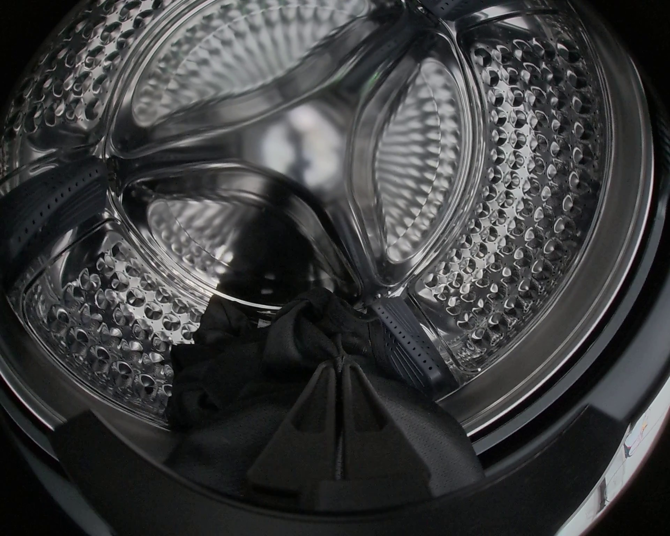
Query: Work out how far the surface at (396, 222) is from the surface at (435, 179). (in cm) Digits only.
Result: 9.0
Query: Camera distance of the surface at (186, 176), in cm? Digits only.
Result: 13.9
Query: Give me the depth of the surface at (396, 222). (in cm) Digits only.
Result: 24.6
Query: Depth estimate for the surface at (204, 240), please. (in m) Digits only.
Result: 0.206
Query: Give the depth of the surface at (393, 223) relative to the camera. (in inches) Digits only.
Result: 9.6
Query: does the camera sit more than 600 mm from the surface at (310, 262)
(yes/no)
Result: No.
